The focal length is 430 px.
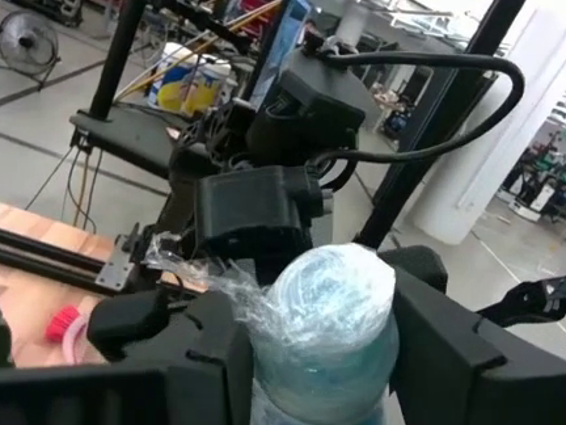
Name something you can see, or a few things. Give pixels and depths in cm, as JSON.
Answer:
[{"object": "white cap", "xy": [333, 290], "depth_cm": 8.7}]

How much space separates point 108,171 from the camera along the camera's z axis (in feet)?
9.338

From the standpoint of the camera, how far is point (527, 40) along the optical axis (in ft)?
11.497

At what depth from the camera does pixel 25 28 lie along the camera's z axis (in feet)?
11.193

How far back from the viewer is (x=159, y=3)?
101.1cm

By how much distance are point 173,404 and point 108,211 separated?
2.623m

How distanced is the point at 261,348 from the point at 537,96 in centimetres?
426.5

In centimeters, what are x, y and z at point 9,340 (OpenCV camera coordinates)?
(-18.7, 8.7, 29.0)

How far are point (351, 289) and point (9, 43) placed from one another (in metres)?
4.200

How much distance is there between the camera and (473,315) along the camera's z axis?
7.6 cm

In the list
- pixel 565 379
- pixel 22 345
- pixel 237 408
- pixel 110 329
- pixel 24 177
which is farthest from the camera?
pixel 24 177

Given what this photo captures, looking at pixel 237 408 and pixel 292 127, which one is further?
pixel 292 127

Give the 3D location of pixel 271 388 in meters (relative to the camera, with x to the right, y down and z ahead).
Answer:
(-0.002, 0.037, 0.089)

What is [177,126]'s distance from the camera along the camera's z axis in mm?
1274

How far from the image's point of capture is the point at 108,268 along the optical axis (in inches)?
32.73

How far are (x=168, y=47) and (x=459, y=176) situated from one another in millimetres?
3436

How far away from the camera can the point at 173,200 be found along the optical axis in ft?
2.020
